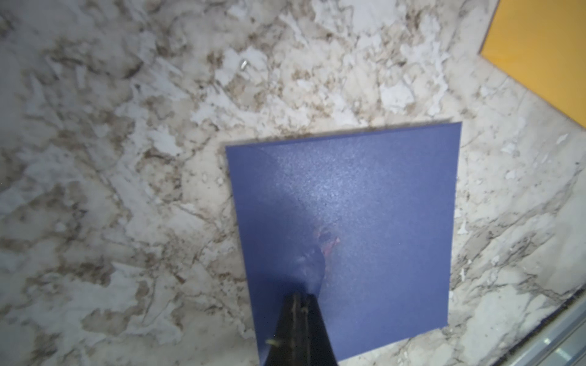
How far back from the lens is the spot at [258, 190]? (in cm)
8.3 centimeters.
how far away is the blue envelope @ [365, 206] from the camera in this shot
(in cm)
9.5 centimeters.
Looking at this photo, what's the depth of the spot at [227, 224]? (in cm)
8.5 centimeters.
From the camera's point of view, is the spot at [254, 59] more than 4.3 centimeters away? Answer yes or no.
Yes.
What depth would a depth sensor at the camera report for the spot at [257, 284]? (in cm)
8.9 centimeters.
